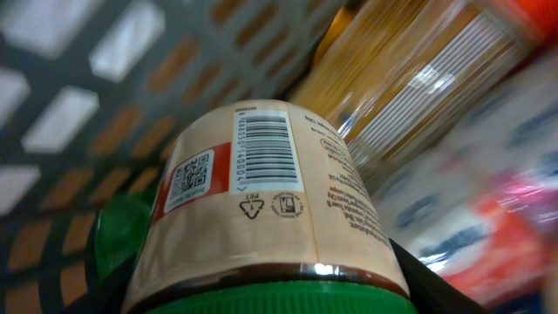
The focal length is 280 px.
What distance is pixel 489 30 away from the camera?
21.7cm

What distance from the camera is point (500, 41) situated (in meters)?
0.224

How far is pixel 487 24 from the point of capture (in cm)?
21.8

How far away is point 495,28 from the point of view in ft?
0.718
